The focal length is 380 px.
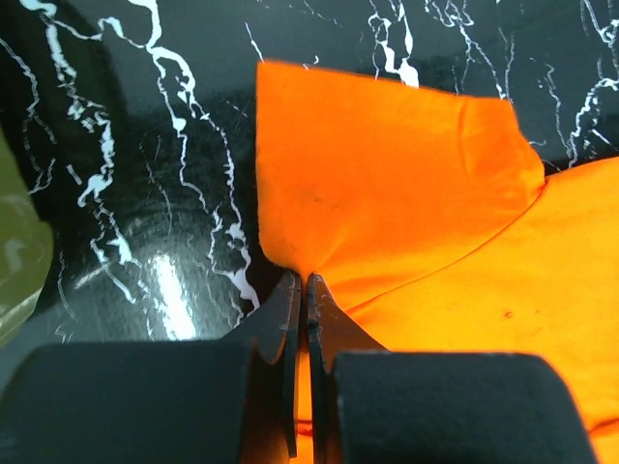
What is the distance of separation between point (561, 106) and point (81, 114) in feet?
0.993

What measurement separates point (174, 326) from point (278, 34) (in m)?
0.183

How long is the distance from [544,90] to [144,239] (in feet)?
0.906

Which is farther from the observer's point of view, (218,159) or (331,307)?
(218,159)

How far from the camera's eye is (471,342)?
21.6 cm

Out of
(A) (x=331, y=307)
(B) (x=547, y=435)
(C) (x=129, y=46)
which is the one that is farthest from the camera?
(C) (x=129, y=46)

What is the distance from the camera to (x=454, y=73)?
237 millimetres

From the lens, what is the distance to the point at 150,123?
209 mm

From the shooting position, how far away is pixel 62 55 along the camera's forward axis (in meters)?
0.196

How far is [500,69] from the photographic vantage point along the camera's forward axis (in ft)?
0.799

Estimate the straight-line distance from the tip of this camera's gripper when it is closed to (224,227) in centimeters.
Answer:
9.5

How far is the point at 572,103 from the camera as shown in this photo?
0.848 feet

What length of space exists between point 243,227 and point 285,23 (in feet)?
0.394

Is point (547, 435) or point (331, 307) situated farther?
point (331, 307)

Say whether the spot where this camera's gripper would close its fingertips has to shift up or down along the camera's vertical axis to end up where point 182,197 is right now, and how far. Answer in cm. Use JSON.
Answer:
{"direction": "up", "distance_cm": 4.1}

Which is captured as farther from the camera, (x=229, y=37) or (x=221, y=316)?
(x=221, y=316)

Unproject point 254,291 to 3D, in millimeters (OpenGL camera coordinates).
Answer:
(-35, -35, -237)

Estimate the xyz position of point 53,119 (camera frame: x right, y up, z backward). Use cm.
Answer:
(-13.8, 6.2, -20.0)

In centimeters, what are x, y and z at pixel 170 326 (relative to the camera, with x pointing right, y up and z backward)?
(-8.6, -5.6, -23.0)

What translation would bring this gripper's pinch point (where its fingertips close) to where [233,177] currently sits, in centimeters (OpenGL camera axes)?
(-4.4, 5.4, -7.4)

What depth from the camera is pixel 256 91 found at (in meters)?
0.215

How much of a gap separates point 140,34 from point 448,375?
9.11 inches

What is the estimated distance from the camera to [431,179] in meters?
0.203

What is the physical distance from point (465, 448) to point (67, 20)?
25.1cm

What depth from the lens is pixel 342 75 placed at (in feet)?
0.717

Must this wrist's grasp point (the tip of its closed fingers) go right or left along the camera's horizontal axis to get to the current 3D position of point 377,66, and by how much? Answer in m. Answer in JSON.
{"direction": "right", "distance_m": 0.042}

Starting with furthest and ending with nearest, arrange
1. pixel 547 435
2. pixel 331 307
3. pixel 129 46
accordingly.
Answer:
pixel 129 46 → pixel 331 307 → pixel 547 435
